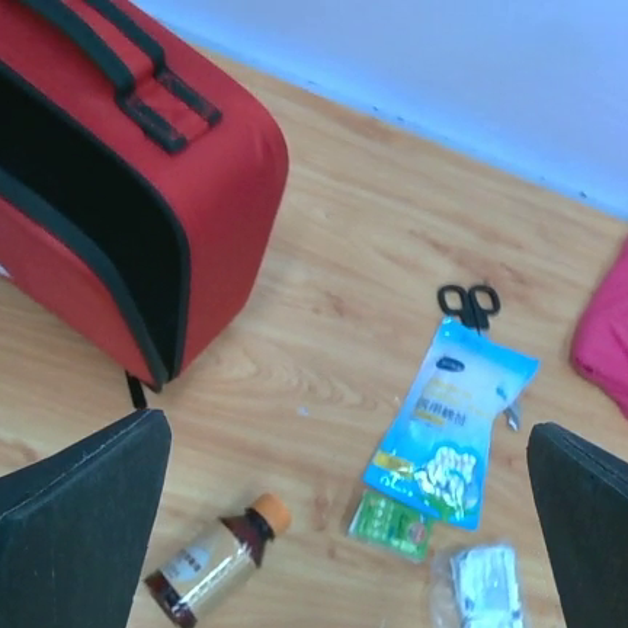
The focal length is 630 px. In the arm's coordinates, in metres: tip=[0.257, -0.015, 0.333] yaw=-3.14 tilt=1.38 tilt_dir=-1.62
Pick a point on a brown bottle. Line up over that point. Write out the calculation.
Brown bottle: at (211, 567)
Going straight down, the gripper lands at: (225, 598)
Error right in the image ≈ -0.012 m
Error up in the image ≈ 0.016 m
Image right, in the arm's axes = (cos(yaw), sin(yaw)) = (cos(-3.14), sin(-3.14)) = (-1.000, -0.002)
Image up, in the arm's axes = (-sin(yaw), cos(yaw)) = (0.002, -1.000)
Move = error right × image right + error up × image up = -0.012 × (-1.000, -0.002) + 0.016 × (0.002, -1.000) = (0.012, -0.016) m
New position = tip + move = (0.257, -0.015) + (0.012, -0.016) = (0.269, -0.031) m
Distance to move = √(0.012² + (-0.016)²) = 0.02000 m
Already lined up (within 0.02 m)? 0.02000 ≥ 0.02, so no
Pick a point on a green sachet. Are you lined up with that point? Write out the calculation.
Green sachet: at (390, 526)
Going straight down, the gripper lands at: (225, 598)
Error right in the image ≈ 0.114 m
Error up in the image ≈ 0.058 m
Image right, in the arm's axes = (cos(yaw), sin(yaw)) = (cos(-3.14), sin(-3.14)) = (-1.000, -0.002)
Image up, in the arm's axes = (-sin(yaw), cos(yaw)) = (0.002, -1.000)
Move = error right × image right + error up × image up = 0.114 × (-1.000, -0.002) + 0.058 × (0.002, -1.000) = (-0.114, -0.058) m
New position = tip + move = (0.257, -0.015) + (-0.114, -0.058) = (0.143, -0.073) m
Distance to move = √((-0.114)² + (-0.058)²) = 0.128 m
Lined up (within 0.02 m)? 0.128 ≥ 0.02, so no
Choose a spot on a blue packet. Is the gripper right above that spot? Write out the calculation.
Blue packet: at (429, 461)
Going straight down, the gripper lands at: (225, 598)
Error right in the image ≈ 0.147 m
Error up in the image ≈ 0.112 m
Image right, in the arm's axes = (cos(yaw), sin(yaw)) = (cos(-3.14), sin(-3.14)) = (-1.000, -0.002)
Image up, in the arm's axes = (-sin(yaw), cos(yaw)) = (0.002, -1.000)
Move = error right × image right + error up × image up = 0.147 × (-1.000, -0.002) + 0.112 × (0.002, -1.000) = (-0.147, -0.112) m
New position = tip + move = (0.257, -0.015) + (-0.147, -0.112) = (0.110, -0.127) m
Distance to move = √((-0.147)² + (-0.112)²) = 0.185 m
Lined up (within 0.02 m)? 0.185 ≥ 0.02, so no
